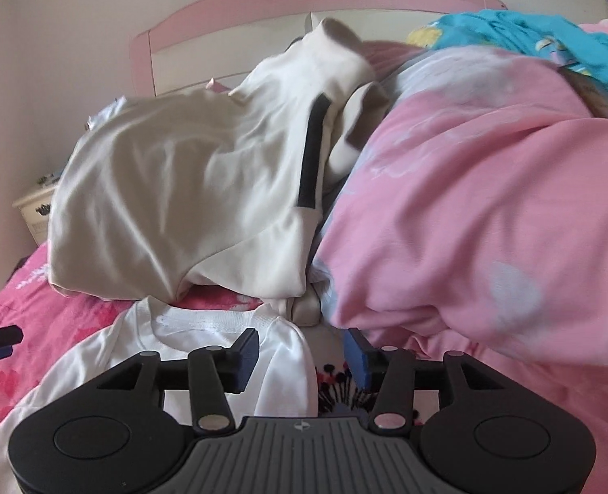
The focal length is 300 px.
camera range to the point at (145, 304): 32.1 cm.
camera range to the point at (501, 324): 11.4 cm.
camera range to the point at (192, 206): 32.2 cm.
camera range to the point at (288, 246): 25.8 cm.
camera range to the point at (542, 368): 13.1 cm.
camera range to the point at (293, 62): 37.7 cm.
